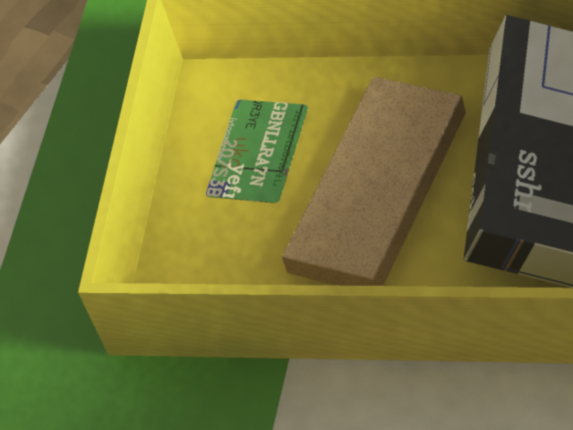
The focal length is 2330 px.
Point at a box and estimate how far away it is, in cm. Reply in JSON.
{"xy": [374, 184], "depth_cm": 156.5}
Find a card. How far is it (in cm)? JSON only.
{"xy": [257, 150], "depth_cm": 162.8}
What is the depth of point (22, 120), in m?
1.696
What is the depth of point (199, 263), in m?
1.581
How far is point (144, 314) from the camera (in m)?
1.507
